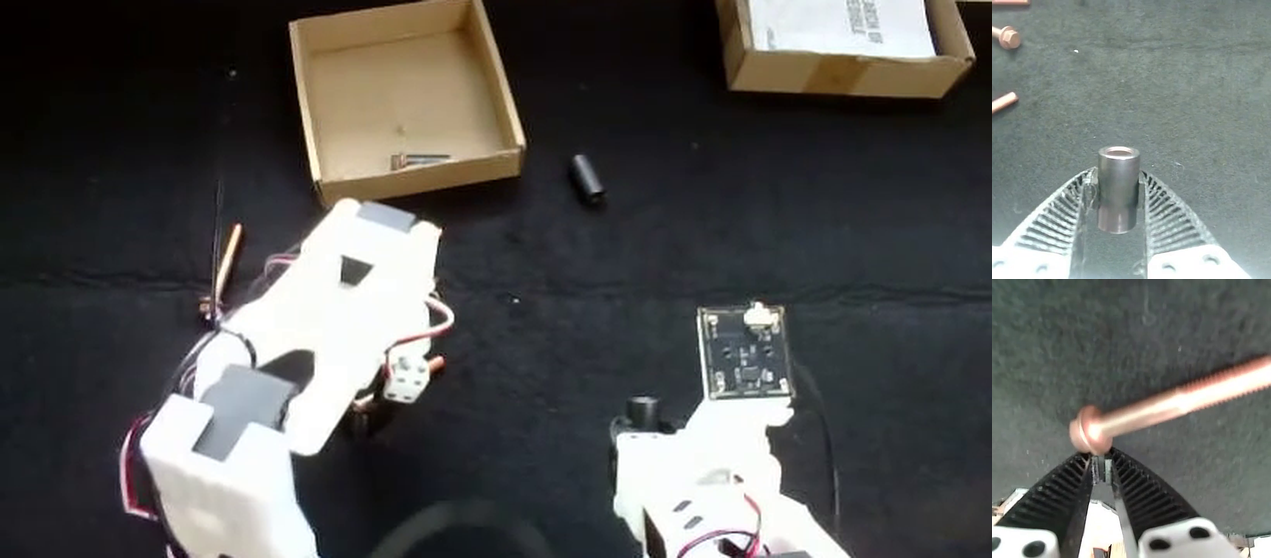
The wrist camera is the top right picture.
Question: I need the depth offset of the spot at (1043, 31) relative to the dark grey metal sleeve seen at (1118, 198), please. Report lengths in mm. A rough figure will do. Answer in a sentence.
Answer: My estimate is 150 mm.

Question: I need the depth offset of the spot at (1042, 41) relative to the spot at (999, 269), please. Report lengths in mm. A rough figure will do. Tell me briefly.
Answer: Approximately 190 mm.

Question: Need depth of the spot at (1267, 176) from the camera. Report lengths in mm. A rough figure will do. Tell me briefly.
Answer: About 213 mm.

Question: distance the spot at (1043, 31) and the dark grey metal sleeve seen at (1118, 198)
Report lengths in mm. A rough figure will do. Answer in a sentence.
Answer: It's about 218 mm.

Question: What is the depth value of the spot at (1249, 30)? Report lengths in mm. A rough figure will do. Answer in a sentence.
Answer: The depth is 243 mm.

Question: What distance separates the spot at (1108, 68) from the camera? Report lengths in mm. A rough figure will do. Tell me briefly.
Answer: 248 mm.

